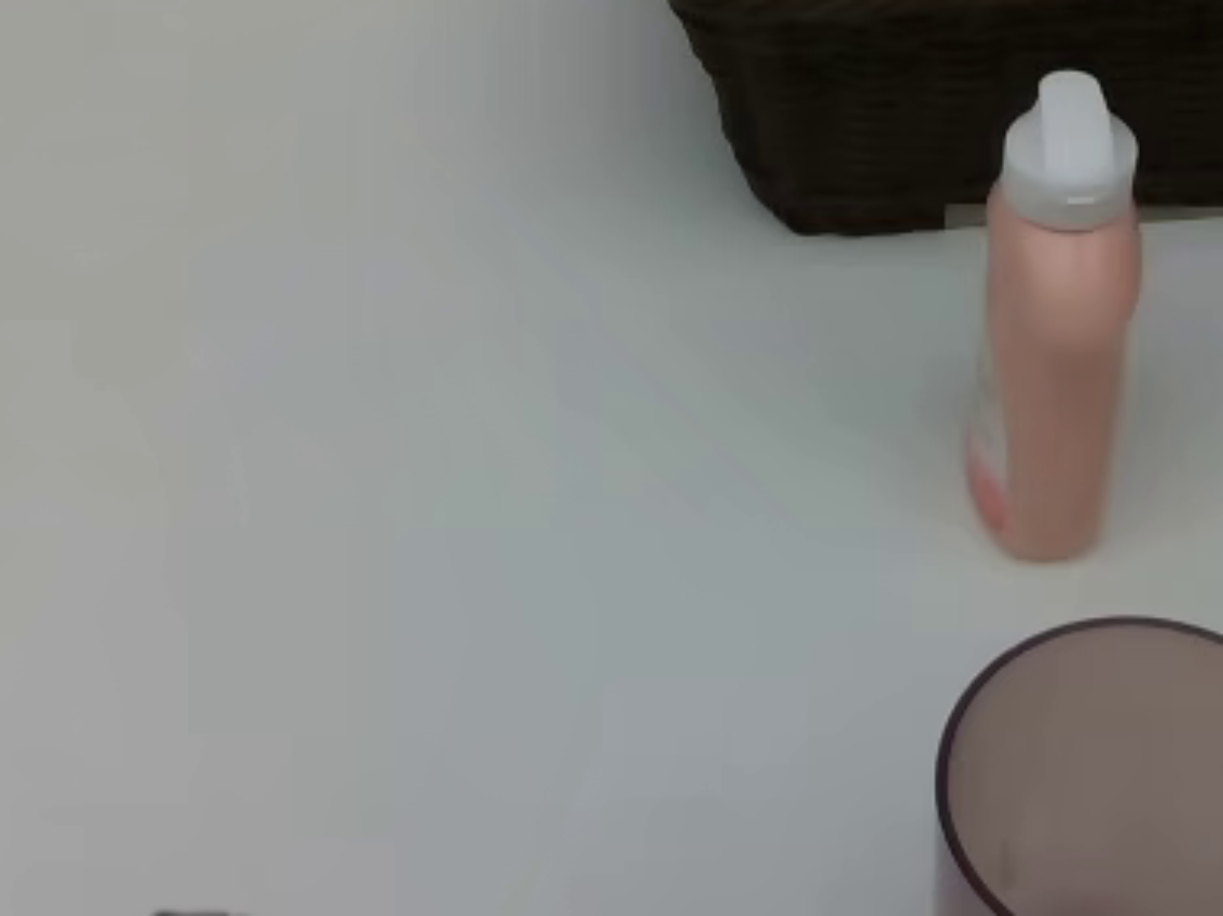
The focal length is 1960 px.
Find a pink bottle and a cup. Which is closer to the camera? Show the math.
Pink bottle: pixel (1062, 224), depth ≈ 40.8 cm
Cup: pixel (1150, 797), depth ≈ 37.0 cm
Compare the depths: 37.0 < 40.8
Closer to the camera: cup
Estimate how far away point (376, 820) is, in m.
0.424
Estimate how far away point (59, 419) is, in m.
0.499
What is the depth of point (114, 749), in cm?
43.5
